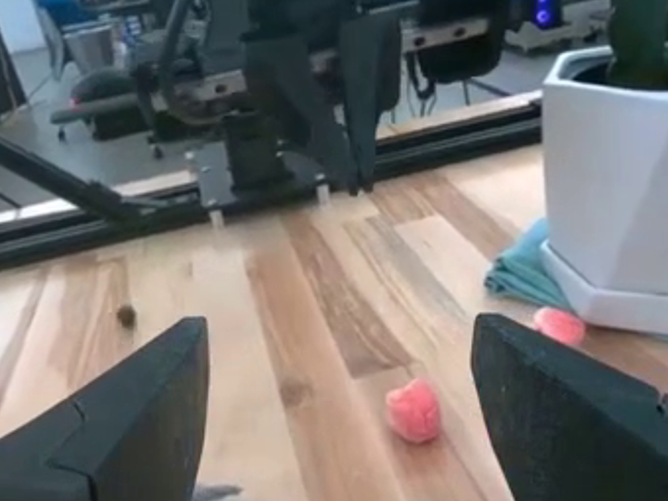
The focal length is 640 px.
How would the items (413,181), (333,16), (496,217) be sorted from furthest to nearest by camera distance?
(413,181) > (496,217) > (333,16)

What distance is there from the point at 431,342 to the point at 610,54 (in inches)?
7.94

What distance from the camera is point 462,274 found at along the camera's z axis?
0.47 meters

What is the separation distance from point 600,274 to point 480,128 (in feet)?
1.17

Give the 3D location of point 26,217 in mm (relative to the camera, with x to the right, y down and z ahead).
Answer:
(-348, -38, 691)

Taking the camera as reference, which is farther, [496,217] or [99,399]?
[496,217]

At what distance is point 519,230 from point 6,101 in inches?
203.88

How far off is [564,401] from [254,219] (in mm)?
551

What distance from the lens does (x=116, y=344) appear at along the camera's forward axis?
449 mm

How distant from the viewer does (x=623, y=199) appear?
1.161 ft

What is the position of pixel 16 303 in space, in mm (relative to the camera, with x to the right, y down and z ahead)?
(-274, 46, 528)

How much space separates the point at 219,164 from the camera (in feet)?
2.27

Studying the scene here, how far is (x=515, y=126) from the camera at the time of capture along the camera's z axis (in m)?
0.70

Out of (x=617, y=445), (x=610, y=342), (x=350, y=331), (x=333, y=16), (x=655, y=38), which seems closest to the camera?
(x=617, y=445)

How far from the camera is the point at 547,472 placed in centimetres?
8.5

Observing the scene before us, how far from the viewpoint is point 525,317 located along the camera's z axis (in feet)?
1.36

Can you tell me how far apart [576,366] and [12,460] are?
0.07m

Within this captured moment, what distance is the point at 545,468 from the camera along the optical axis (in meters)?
0.09

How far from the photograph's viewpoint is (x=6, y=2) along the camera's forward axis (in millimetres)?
4658

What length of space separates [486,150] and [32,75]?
5.12m

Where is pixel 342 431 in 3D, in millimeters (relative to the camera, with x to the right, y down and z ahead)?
(4, 96, 345)

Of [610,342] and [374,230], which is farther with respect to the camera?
[374,230]

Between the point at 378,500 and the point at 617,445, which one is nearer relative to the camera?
the point at 617,445
